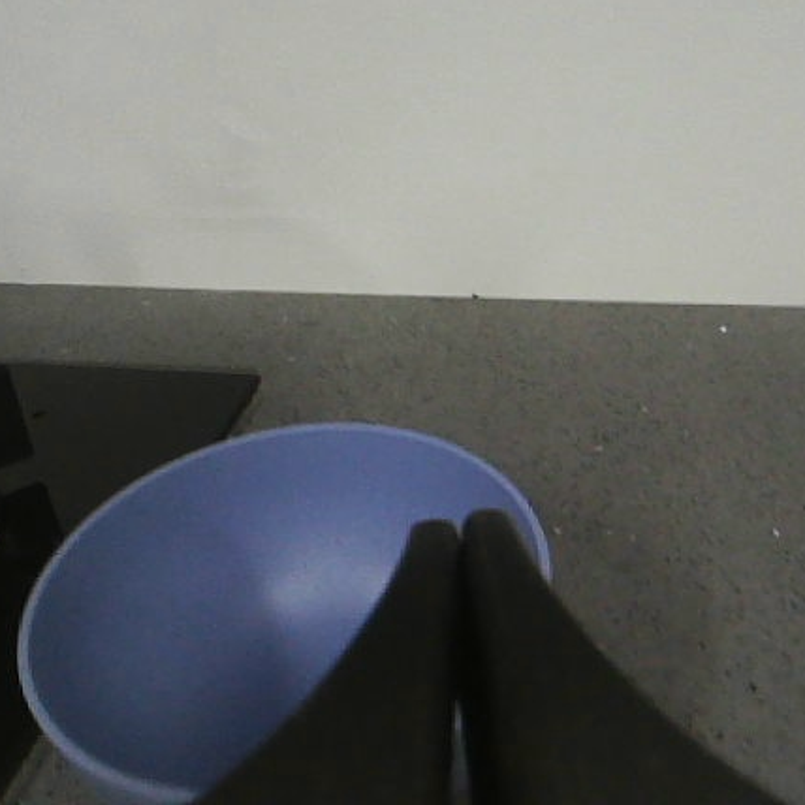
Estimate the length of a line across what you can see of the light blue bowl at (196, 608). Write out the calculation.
Actual size ≈ 14.5 cm
Opposite edges: (39, 720), (463, 451)
Apparent size = √((463 - 39)² + (720 - 451)²) = 502 px
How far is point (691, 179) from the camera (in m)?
0.52
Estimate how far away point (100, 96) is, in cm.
54.3
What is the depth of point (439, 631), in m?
0.09
